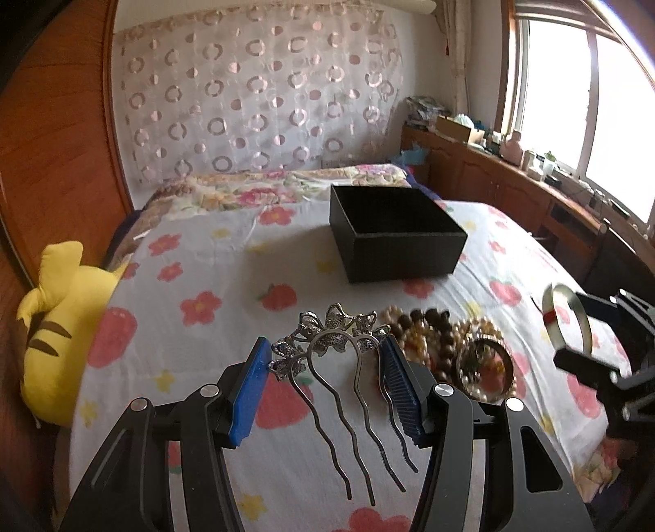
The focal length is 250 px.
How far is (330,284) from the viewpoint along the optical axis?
24.8 centimetres

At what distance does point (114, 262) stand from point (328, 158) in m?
1.80

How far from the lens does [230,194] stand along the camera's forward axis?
3.379 feet

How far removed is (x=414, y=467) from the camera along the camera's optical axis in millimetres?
120

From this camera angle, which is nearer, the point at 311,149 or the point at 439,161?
the point at 439,161

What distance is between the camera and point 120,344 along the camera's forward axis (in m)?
0.17

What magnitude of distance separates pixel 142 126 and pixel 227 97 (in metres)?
0.70

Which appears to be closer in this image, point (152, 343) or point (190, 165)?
point (152, 343)

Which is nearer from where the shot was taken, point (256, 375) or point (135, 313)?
point (256, 375)

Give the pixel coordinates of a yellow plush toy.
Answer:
[62, 327]

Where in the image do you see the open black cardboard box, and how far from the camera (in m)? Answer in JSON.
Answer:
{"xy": [395, 235], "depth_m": 0.214}

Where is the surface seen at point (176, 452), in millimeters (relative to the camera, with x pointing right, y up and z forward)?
(-103, -119, 118)

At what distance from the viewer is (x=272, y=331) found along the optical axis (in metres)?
0.20

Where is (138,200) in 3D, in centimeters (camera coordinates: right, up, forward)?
(-158.5, 65.6, 160.1)

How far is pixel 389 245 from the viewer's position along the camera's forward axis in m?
0.22

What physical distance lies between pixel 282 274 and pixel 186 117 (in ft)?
6.25

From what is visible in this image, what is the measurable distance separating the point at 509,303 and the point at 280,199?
3.116 feet

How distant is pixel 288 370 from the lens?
114 mm

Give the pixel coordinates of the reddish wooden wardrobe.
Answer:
(49, 164)

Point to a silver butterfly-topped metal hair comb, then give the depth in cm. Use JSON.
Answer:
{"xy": [333, 339], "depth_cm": 12.0}

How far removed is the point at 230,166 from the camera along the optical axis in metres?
1.75

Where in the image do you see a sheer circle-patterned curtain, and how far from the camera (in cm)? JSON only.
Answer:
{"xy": [254, 94], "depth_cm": 143.1}

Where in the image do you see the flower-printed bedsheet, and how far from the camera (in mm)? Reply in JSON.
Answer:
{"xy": [213, 262], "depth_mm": 268}
